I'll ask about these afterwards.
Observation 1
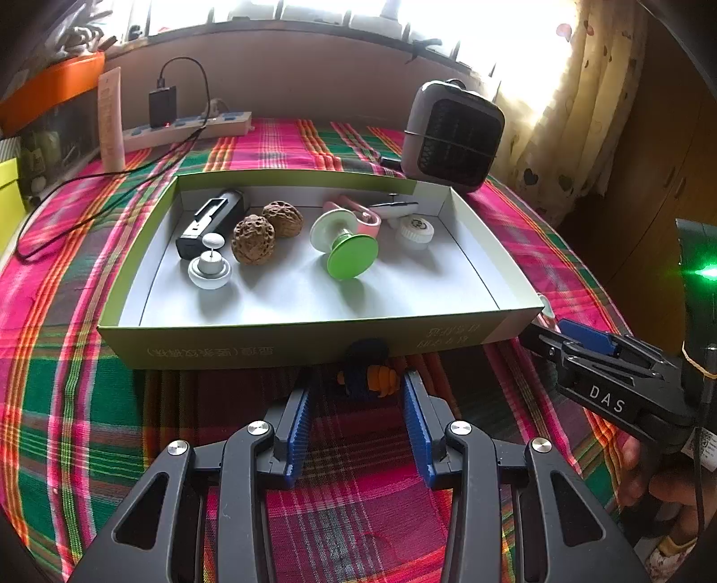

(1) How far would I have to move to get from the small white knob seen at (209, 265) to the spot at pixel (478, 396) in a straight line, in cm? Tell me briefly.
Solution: Close to 16.6 centimetres.
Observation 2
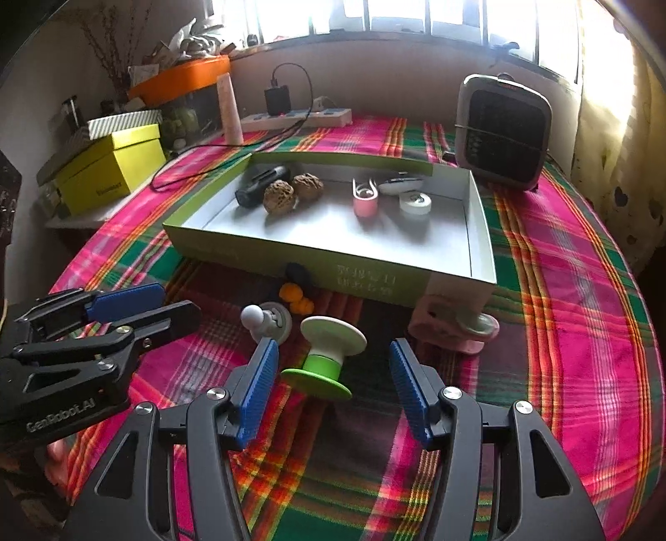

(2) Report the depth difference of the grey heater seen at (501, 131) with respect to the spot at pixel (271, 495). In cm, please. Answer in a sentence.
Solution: It's 11.6 centimetres farther away.
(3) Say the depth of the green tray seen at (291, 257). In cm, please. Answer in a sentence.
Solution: That's 14.9 centimetres.
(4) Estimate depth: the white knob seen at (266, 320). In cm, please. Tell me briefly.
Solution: Depth: 13.1 centimetres.
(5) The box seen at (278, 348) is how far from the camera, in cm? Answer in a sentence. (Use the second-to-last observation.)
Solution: The box seen at (278, 348) sits about 11.1 centimetres away.
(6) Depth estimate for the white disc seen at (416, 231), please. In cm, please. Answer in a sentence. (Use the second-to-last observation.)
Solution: I'd say 19.7 centimetres.
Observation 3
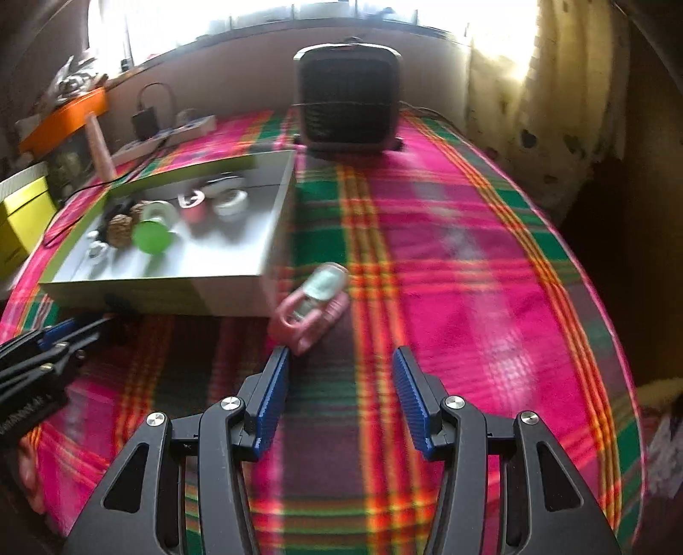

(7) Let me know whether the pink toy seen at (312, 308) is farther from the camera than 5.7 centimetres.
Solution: yes
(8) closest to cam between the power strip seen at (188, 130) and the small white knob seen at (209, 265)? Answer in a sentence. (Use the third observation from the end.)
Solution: I'd say the small white knob.
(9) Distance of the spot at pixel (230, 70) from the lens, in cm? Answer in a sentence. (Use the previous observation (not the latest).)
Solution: I'd say 46.9 centimetres.
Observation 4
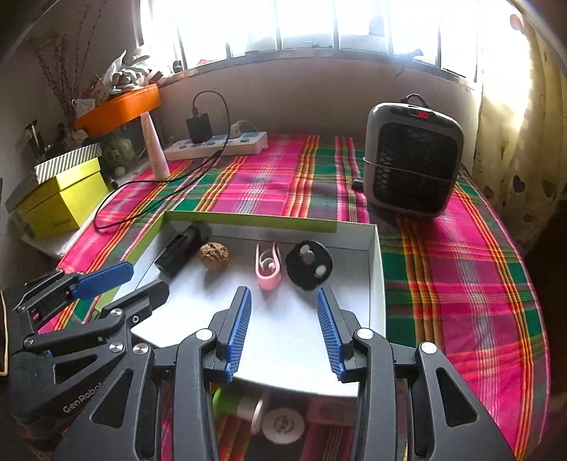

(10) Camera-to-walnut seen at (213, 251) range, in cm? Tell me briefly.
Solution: 20.1 centimetres from the camera.
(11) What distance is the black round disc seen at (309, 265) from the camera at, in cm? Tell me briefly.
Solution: Roughly 18.2 centimetres.
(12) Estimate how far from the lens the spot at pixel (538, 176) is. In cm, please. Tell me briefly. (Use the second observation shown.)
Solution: Close to 21.2 centimetres.
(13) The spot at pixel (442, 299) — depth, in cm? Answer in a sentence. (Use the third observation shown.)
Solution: Its depth is about 15.0 centimetres.
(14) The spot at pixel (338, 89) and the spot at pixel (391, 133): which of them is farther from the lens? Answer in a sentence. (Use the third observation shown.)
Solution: I think the spot at pixel (391, 133).
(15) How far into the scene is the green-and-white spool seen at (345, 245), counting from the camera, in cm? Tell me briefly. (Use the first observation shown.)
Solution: Maybe 15.0 centimetres.
